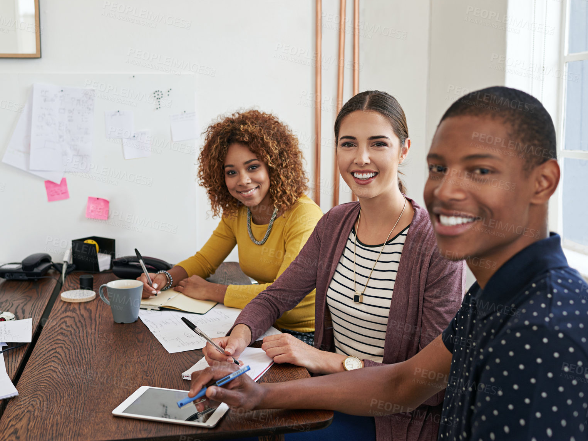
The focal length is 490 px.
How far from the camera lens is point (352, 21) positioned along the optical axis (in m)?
2.42

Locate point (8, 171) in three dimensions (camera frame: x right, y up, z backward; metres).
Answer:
(-1.29, 0.22, -2.18)

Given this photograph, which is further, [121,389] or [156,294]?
[156,294]

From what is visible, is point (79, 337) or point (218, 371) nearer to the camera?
point (218, 371)

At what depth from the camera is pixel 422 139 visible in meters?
2.48

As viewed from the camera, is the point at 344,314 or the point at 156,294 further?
the point at 156,294

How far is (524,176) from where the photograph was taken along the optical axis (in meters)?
0.64

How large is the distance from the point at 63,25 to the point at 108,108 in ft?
1.32

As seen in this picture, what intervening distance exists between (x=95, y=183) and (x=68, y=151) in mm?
181

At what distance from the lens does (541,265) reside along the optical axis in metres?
0.65

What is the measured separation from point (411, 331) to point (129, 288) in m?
0.77

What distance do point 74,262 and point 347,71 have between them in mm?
1564

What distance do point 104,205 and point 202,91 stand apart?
0.70 metres

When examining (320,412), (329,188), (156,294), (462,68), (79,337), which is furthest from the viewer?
(329,188)

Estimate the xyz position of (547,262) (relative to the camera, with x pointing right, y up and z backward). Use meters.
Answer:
(0.33, -0.05, -0.65)

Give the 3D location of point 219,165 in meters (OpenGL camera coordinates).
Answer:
(-0.29, 0.21, -1.91)

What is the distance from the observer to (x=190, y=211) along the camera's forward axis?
92.9 inches

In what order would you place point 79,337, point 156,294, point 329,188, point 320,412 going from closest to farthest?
point 320,412, point 79,337, point 156,294, point 329,188

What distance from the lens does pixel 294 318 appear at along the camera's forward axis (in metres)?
1.66

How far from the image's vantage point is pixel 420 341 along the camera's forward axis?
3.96 feet

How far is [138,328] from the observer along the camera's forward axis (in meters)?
1.37

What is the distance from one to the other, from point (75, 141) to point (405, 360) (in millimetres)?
1763

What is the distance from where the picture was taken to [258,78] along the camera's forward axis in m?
2.36
